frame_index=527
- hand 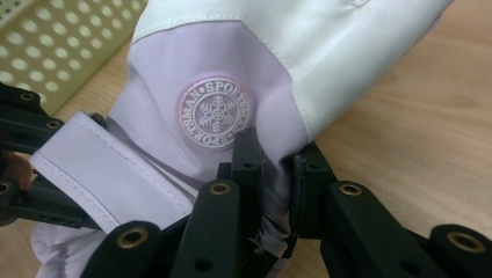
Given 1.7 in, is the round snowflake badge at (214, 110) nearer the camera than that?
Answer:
no
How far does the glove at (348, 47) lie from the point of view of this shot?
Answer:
3.1 in
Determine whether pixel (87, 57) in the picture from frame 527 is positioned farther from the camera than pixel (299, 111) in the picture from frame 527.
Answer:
yes
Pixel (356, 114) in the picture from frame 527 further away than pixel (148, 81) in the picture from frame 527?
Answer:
yes
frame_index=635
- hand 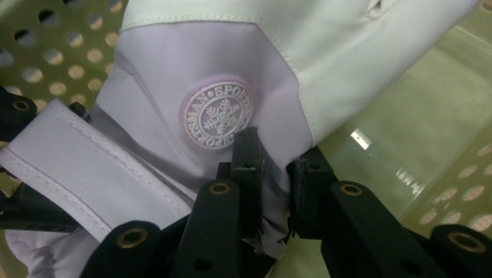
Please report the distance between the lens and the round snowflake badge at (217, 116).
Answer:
3.4 in
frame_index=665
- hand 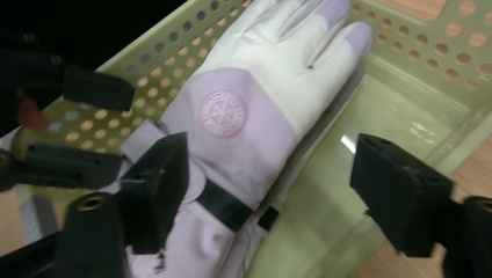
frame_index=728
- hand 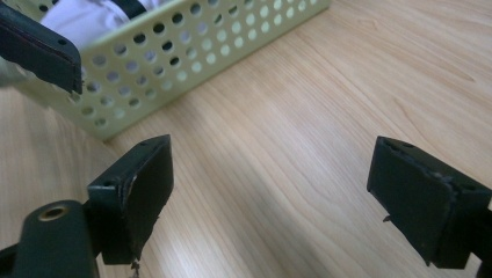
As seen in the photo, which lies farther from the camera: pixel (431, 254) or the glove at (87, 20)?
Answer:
the glove at (87, 20)
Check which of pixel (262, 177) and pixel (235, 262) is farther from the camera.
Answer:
pixel (262, 177)
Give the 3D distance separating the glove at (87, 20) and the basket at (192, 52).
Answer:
3.2 in
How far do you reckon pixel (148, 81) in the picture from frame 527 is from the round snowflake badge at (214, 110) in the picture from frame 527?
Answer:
1.0 in
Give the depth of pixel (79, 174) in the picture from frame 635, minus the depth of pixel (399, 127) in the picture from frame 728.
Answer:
-4.3 in
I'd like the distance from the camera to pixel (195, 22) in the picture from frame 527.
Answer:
3.1 in
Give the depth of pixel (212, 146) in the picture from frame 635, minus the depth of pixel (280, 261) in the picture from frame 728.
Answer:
-2.5 in
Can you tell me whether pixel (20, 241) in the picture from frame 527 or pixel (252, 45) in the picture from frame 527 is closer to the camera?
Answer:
pixel (252, 45) in the picture from frame 527
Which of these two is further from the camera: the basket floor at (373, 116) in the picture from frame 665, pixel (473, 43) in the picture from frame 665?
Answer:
the basket floor at (373, 116) in the picture from frame 665
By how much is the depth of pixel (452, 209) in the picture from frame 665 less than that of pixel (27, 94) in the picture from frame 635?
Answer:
3.0 in
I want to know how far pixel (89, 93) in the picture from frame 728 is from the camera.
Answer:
7.0 in
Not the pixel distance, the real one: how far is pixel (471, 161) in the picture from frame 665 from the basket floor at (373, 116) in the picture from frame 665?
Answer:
2.8 in
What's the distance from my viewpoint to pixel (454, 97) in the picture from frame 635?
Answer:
5.9 in
